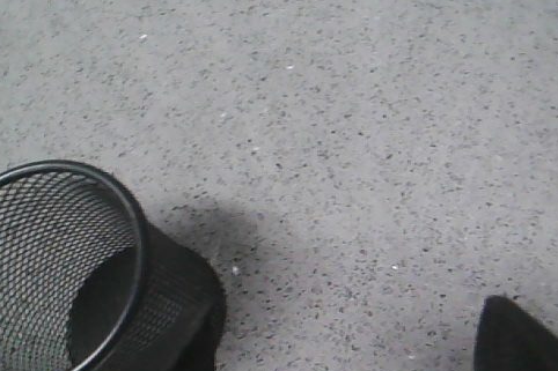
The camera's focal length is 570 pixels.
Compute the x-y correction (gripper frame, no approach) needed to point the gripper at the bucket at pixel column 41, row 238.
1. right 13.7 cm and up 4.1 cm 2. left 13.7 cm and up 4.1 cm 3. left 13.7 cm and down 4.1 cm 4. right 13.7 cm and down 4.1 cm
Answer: 3. left 13.7 cm and down 4.1 cm
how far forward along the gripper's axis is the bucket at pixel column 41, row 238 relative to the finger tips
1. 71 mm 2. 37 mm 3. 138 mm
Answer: 3. 138 mm
